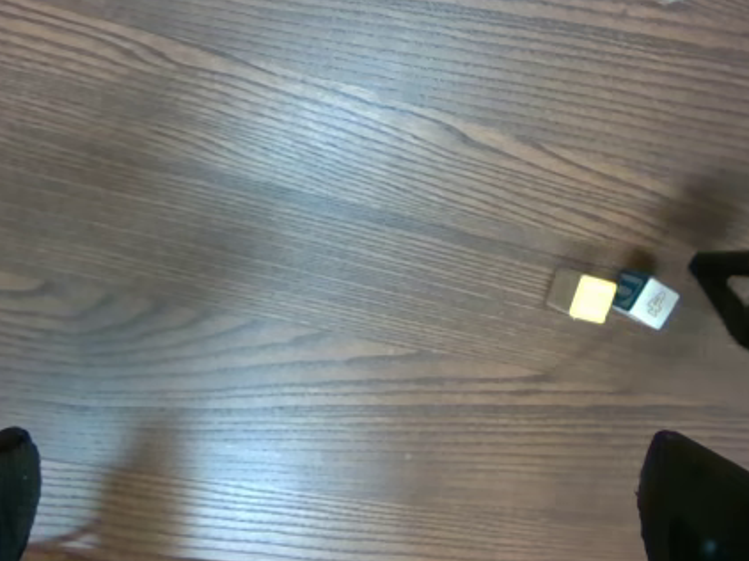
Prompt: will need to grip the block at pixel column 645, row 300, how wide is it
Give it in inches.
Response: 1.2 inches

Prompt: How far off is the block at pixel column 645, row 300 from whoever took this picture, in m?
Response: 0.412 meters

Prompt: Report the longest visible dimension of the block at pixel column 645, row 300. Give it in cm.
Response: 4.4 centimeters

